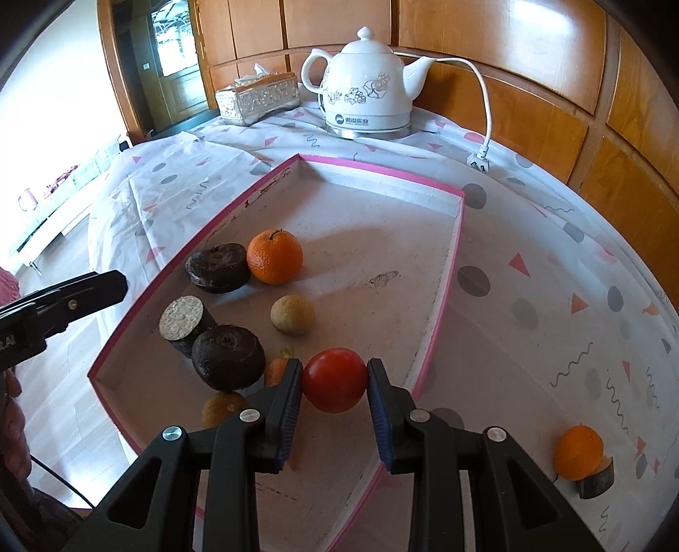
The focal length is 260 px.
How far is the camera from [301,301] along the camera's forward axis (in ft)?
0.508

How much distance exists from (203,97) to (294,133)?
160.96 inches

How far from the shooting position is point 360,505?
0.277 ft

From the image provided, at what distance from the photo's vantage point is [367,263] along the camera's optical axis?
0.649 ft

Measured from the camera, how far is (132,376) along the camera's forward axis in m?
0.147

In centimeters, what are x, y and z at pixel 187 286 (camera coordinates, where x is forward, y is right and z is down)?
(19.2, -12.1, -0.8)

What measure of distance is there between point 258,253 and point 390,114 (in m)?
0.323

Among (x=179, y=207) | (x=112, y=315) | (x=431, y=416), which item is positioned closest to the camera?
(x=431, y=416)

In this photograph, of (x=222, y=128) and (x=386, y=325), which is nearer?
(x=386, y=325)

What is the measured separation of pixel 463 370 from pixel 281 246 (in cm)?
14.3

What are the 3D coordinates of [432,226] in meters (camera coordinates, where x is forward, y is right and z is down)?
(0.219, 0.090, -0.063)

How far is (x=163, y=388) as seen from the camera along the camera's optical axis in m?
0.144

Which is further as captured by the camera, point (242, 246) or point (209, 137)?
point (209, 137)

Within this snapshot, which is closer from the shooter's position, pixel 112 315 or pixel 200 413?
pixel 200 413

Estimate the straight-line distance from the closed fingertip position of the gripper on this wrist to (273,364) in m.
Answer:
0.034

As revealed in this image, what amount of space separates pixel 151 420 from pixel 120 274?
0.098 m

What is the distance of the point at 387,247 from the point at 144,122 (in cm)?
425.2

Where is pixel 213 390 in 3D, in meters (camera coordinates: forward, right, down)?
(0.144, -0.075, 0.059)

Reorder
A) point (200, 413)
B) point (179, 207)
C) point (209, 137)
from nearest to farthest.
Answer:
point (200, 413) → point (179, 207) → point (209, 137)

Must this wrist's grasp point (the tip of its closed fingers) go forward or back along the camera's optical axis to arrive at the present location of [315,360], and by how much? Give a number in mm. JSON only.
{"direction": "back", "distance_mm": 18}

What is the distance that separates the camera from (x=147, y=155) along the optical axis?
1.454 feet

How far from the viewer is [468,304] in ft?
0.577

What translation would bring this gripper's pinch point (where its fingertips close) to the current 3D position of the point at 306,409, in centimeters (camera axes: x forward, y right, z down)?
(0.8, -1.7, 2.7)

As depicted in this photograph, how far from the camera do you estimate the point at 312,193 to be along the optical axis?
25.6cm

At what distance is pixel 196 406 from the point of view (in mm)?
138

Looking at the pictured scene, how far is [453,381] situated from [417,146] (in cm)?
34.4

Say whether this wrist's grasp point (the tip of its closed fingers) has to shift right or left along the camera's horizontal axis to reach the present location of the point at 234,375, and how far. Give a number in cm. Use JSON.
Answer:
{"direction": "left", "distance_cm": 5.2}
